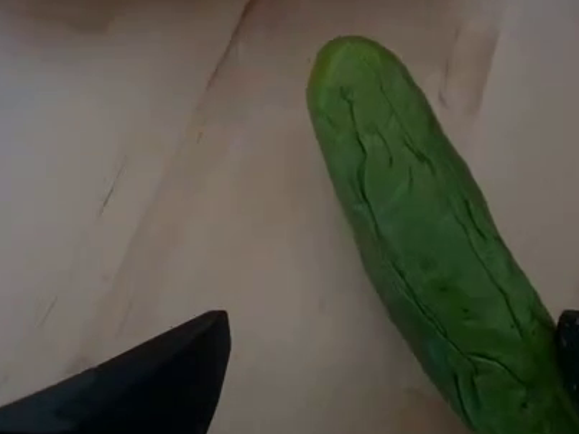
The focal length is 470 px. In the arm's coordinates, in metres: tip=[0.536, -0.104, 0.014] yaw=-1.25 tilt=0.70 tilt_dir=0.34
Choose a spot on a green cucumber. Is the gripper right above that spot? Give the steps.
Green cucumber: pixel (428, 268)
Going straight down, the gripper lands at: (402, 338)
Gap right in the picture ≈ 0.005 m
Gap up in the picture ≈ 0.012 m
Picture right, in the arm's axes = (cos(yaw), sin(yaw)) = (cos(-1.25), sin(-1.25)) = (0.315, -0.949)
Picture up, in the arm's axes = (-sin(yaw), cos(yaw)) = (0.949, 0.315)
Move = gap right × picture right + gap up × picture up = 0.005 × (0.315, -0.949) + 0.012 × (0.949, 0.315) = (0.013, -0.001) m
New position = tip + move = (0.536, -0.104) + (0.013, -0.001) = (0.549, -0.105) m
Distance to move = √(0.013² + (-0.001)²) = 0.013 m
Lined up (within 0.02 m)? 0.013 < 0.02, so yes
